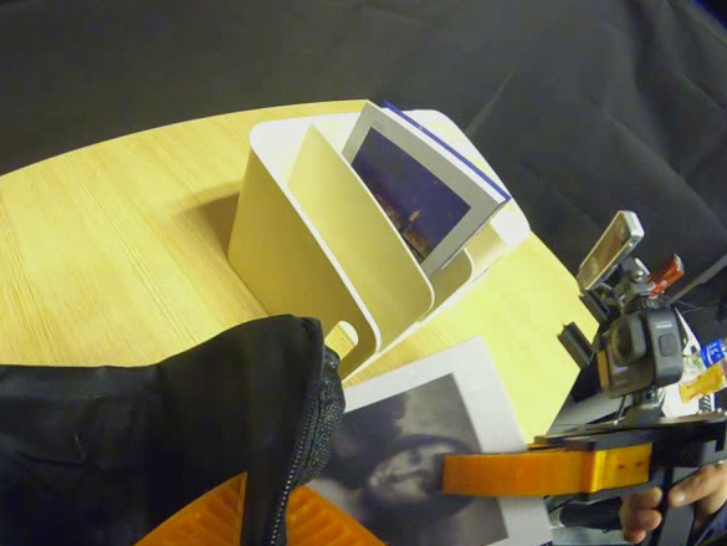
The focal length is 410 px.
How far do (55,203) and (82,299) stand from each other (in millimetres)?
186

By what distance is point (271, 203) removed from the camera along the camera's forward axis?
342mm

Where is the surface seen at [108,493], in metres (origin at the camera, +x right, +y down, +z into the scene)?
(-0.185, 0.188, 0.210)

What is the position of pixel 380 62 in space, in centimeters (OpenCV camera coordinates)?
(6.9, -51.1, 75.0)

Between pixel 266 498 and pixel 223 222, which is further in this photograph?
pixel 223 222

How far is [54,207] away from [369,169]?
399mm

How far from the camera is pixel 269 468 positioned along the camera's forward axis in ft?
0.374

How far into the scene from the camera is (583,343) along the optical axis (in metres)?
0.482

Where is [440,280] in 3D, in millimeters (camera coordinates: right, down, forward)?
(90, 8, 460)

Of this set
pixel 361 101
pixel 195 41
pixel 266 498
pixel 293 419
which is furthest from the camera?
pixel 361 101

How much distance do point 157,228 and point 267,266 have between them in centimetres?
17.3

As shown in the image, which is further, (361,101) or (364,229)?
(361,101)

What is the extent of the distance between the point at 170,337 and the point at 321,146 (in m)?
0.270

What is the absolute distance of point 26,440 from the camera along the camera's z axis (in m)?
0.197

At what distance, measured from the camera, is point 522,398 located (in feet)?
1.694

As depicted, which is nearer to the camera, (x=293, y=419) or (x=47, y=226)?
(x=293, y=419)

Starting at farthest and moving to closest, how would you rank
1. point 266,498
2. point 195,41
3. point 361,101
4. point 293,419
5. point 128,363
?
1. point 361,101
2. point 195,41
3. point 128,363
4. point 293,419
5. point 266,498

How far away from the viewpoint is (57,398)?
235 millimetres

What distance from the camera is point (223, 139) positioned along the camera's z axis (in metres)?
0.602

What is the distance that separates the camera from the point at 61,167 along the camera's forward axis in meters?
0.441

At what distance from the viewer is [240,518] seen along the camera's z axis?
90mm

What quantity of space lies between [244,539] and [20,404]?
27.4cm

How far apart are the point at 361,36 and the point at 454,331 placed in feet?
2.108
